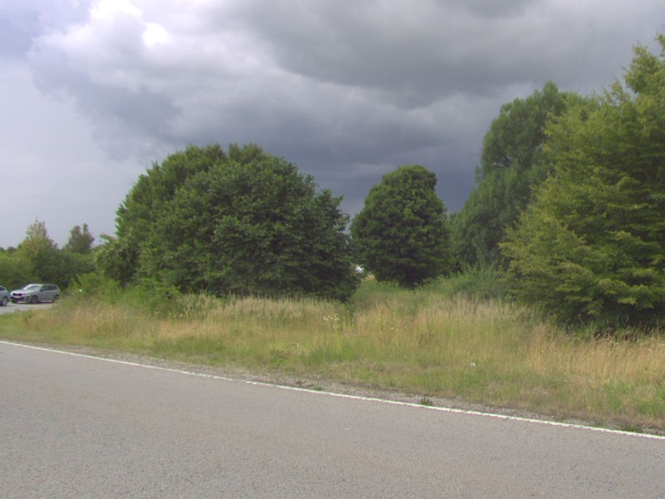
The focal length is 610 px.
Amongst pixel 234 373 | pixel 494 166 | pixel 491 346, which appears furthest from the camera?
pixel 494 166

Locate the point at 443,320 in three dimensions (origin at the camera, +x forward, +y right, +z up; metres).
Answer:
(14.93, 2.76, -1.72)

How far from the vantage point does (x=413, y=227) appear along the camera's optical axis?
4893 cm

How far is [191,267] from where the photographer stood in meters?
24.5

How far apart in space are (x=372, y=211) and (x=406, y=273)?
666cm

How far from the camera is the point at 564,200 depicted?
1265 cm

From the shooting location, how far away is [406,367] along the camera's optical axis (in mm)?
10035

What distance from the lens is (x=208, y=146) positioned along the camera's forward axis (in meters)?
35.7

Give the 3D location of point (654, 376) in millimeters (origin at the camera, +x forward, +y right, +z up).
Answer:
(7409, 4152, -1596)

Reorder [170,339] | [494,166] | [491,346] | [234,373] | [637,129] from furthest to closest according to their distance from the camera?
[494,166] > [170,339] > [491,346] > [637,129] > [234,373]

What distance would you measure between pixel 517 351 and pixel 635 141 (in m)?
4.77

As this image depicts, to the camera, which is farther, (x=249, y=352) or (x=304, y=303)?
(x=304, y=303)

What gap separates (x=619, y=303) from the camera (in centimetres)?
1300

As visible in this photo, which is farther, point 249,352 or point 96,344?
point 96,344

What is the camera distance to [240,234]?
79.4 feet

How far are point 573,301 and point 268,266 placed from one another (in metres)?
15.0

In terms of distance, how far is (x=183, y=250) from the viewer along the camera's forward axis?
2488 centimetres

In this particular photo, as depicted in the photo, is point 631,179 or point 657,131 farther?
point 631,179

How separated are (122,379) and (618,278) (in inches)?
361

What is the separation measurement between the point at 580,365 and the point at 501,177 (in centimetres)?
1704

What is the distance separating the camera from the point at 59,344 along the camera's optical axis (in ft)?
54.8

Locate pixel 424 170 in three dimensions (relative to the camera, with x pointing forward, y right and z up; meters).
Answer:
(52.01, 7.93, 6.60)

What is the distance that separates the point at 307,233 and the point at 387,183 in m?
26.1
